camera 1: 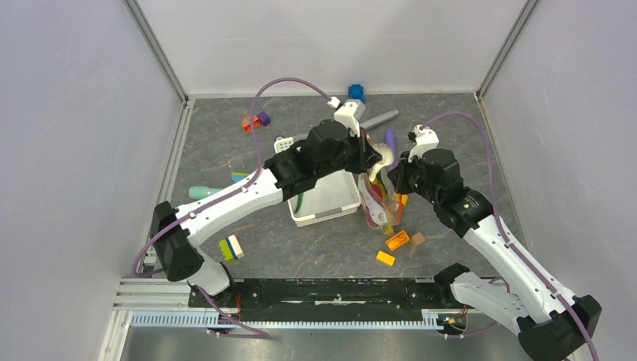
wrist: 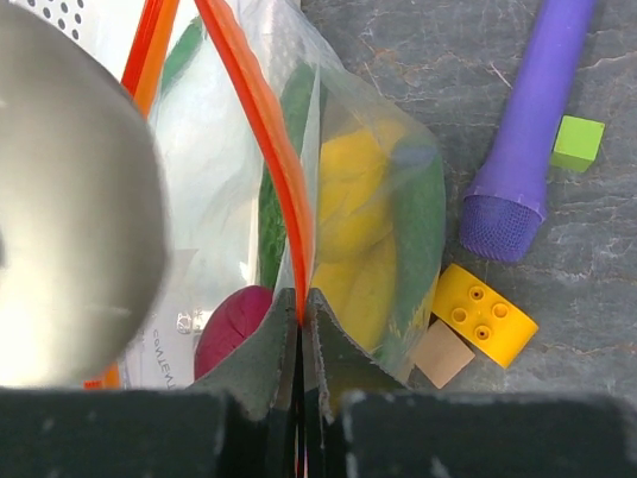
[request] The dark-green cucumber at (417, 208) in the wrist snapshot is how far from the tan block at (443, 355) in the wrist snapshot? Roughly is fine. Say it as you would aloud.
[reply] Eighty-eight millimetres.
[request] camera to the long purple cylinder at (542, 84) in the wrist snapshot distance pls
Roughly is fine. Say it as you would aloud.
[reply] Three hundred eighteen millimetres.
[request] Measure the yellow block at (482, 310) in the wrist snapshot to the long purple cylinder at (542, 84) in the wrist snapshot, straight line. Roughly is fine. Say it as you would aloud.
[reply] One hundred forty-four millimetres.
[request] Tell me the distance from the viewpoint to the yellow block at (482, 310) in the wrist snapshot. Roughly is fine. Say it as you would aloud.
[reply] Two hundred ninety-nine millimetres.
